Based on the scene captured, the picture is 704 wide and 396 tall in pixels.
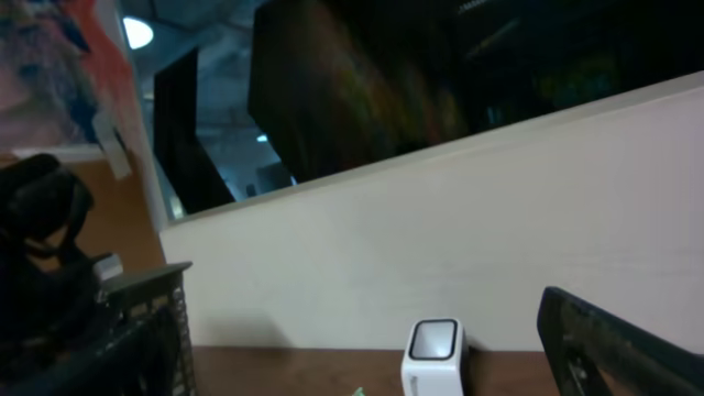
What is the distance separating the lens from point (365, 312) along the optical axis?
0.732 m

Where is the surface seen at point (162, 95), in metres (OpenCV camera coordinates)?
(-0.524, -0.285, 0.997)

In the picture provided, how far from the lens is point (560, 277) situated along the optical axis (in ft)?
1.808

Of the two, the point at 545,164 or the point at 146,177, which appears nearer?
the point at 545,164

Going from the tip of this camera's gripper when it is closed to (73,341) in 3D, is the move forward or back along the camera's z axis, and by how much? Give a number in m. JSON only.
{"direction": "forward", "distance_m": 0.224}

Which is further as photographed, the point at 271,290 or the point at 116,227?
the point at 116,227

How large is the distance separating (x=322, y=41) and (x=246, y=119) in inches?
10.52

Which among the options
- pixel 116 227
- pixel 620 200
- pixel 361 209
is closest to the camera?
pixel 620 200

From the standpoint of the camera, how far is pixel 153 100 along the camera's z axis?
1.019m

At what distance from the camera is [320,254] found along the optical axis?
30.14 inches

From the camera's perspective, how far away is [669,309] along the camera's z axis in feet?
1.618

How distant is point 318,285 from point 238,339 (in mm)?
329

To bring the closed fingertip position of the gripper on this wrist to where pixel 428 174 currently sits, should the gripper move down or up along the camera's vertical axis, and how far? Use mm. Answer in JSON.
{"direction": "up", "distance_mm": 74}

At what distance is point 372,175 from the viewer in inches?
26.88

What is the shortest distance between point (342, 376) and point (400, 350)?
12.6 centimetres

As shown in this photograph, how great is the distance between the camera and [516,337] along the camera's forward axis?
23.45 inches

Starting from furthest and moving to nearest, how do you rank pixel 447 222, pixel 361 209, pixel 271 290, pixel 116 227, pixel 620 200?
1. pixel 116 227
2. pixel 271 290
3. pixel 361 209
4. pixel 447 222
5. pixel 620 200

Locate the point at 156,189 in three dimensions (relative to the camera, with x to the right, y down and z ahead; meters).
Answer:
(-0.563, -0.020, 1.042)

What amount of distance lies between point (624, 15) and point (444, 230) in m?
0.407

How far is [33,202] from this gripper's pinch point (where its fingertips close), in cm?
36.4

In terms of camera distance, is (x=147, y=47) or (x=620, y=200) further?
(x=147, y=47)

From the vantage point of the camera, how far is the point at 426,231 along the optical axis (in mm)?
645

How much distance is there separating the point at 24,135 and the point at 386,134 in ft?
2.853

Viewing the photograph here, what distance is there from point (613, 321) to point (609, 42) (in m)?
0.604

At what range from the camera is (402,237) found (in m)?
0.670

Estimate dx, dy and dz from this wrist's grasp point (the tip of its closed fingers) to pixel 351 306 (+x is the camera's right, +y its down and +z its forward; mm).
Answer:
(6, 195, 652)

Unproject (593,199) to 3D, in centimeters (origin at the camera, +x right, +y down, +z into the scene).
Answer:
(35.7, 0.5, 51.6)
